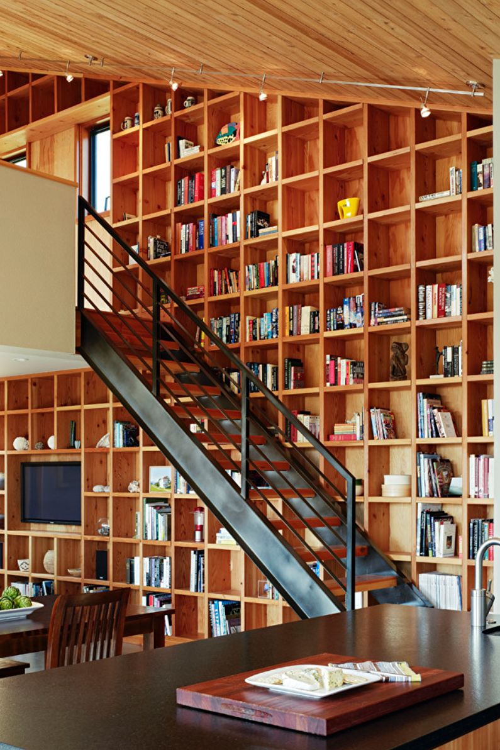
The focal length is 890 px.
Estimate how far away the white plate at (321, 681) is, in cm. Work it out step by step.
Edges: (244, 680), (382, 680)
Actual size ≈ 27.2 cm
Size in the image = 382 - 244 = 138 px
Distance from the camera = focal length × actual size / size in the image = 890 × 27.2 / 138 = 175.4 cm
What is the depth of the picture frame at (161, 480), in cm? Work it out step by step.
Edges: (160, 466), (160, 492)
Actual size ≈ 22.3 cm
Size in the image = 492 - 466 = 26 px
Distance from the camera = focal length × actual size / size in the image = 890 × 22.3 / 26 = 763.3 cm
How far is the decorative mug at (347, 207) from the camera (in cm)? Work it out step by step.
Edges: (337, 207), (359, 207)
Actual size ≈ 16.1 cm
Size in the image = 359 - 337 = 22 px
Distance from the camera = focal length × actual size / size in the image = 890 × 16.1 / 22 = 651.3 cm
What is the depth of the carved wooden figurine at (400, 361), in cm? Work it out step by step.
Edges: (399, 341), (398, 380)
Actual size ≈ 27.0 cm
Size in the image = √((399 - 398)² + (380 - 341)²) = 39 px
Distance from the camera = focal length × actual size / size in the image = 890 × 27.0 / 39 = 616.2 cm
